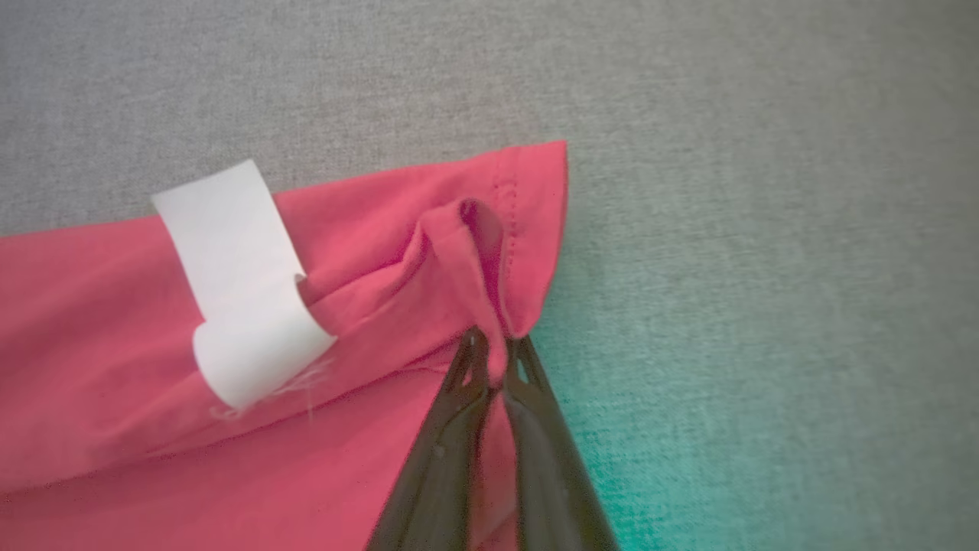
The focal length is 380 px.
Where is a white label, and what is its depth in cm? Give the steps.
Location: (236, 283)
Endpoints: (196, 303), (298, 257)
Span in pixels = √((298 - 196)² + (303 - 257)²) = 112 px
True span ≈ 2.7 cm
Depth = focal length × true span / span in pixels = 380 × 2.7 / 112 = 9.2 cm
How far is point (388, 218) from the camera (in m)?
0.095
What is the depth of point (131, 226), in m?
0.102
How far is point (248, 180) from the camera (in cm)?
9.8
